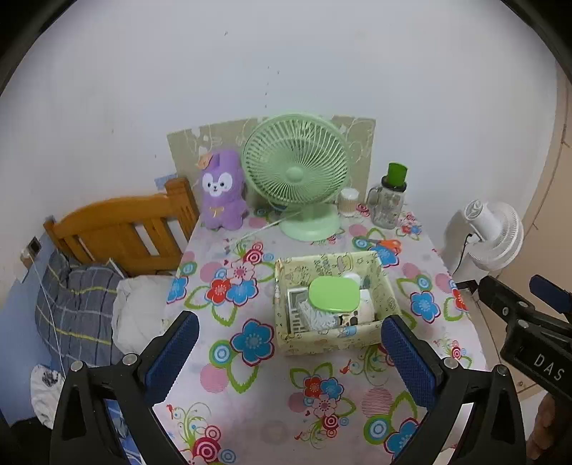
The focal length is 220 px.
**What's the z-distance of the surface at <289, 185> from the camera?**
420 millimeters

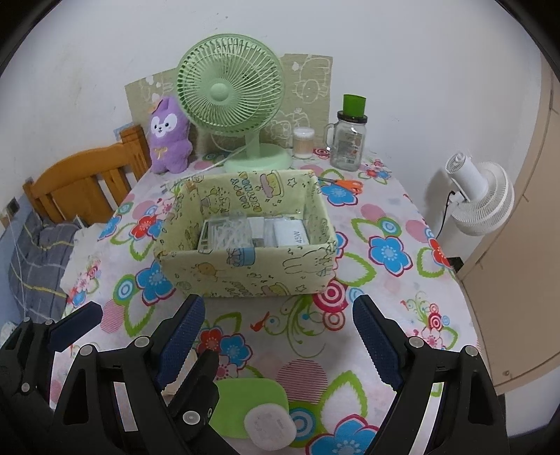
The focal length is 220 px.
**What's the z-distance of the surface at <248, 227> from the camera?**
313 millimeters

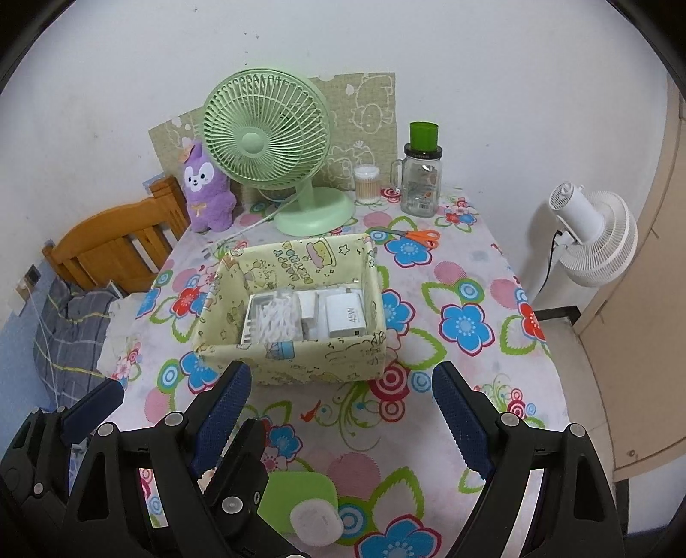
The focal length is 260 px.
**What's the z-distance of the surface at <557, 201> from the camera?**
459 millimeters

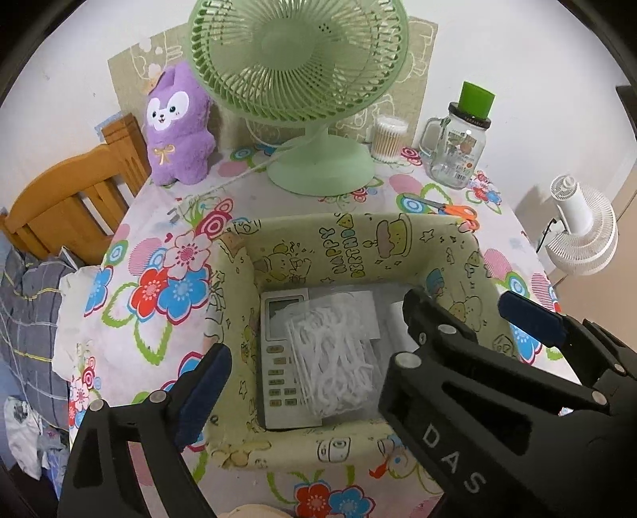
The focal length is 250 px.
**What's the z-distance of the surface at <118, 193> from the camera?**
429 millimeters

